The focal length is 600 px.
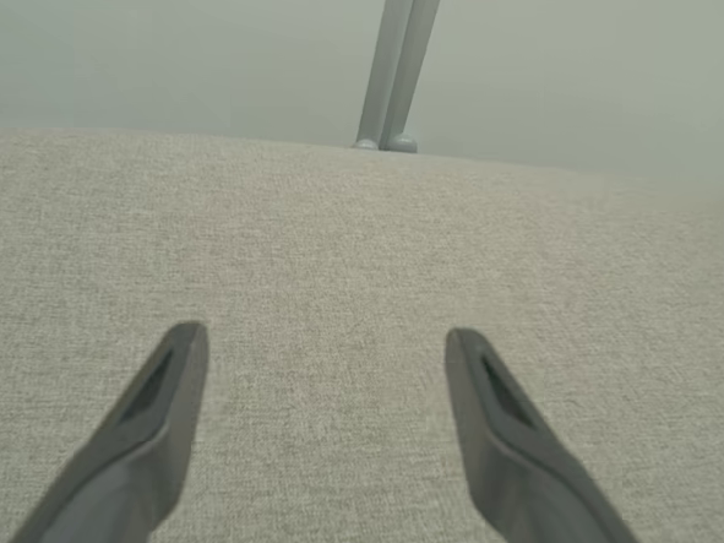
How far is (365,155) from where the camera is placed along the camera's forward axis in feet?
1.268

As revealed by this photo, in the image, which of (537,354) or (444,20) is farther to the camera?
(444,20)

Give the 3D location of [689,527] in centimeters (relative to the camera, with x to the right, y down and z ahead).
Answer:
(10.3, 8.1, 19.1)

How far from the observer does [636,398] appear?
9.15 inches

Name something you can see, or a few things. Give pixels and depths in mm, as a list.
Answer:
- metal post (407, 15): 647 mm

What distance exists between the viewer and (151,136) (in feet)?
1.136

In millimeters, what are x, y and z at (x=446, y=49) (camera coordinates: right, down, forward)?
(92, -246, 690)

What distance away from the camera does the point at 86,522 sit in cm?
6.2

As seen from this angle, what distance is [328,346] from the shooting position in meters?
0.218

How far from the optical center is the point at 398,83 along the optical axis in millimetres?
692

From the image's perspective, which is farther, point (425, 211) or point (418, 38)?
point (418, 38)

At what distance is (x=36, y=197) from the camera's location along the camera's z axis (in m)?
0.258

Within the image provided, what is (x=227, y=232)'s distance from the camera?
0.867ft

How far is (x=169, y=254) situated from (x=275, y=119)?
454 mm

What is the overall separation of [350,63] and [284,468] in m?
0.558

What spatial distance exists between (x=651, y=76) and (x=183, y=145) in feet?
2.170

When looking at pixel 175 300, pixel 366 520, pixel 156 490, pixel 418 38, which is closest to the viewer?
pixel 156 490

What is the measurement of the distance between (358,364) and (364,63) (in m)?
0.515
